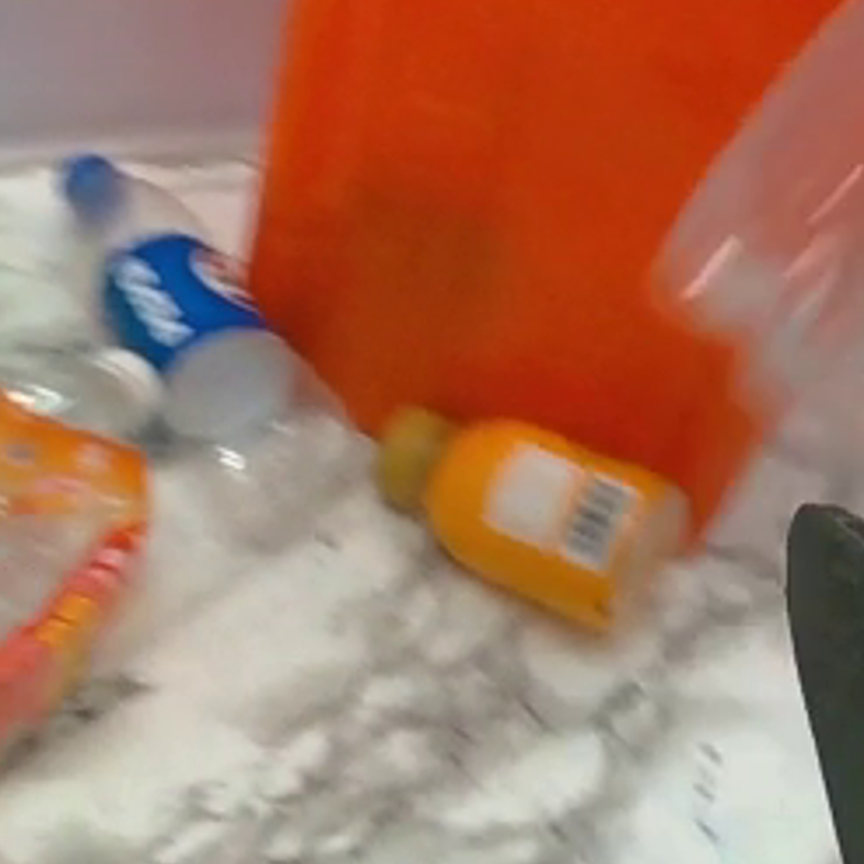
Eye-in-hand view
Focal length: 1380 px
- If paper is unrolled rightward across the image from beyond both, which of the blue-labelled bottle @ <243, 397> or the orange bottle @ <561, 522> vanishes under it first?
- The blue-labelled bottle
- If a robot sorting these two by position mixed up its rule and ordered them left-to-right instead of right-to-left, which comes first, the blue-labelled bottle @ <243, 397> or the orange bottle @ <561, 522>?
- The blue-labelled bottle
